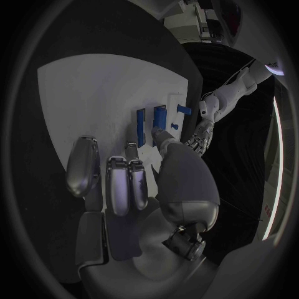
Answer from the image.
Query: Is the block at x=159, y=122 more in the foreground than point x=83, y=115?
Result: No
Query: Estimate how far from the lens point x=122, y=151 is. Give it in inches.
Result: 5.6 in
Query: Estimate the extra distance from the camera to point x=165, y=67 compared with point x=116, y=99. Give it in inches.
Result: 2.0 in
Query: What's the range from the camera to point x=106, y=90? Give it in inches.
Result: 3.5 in
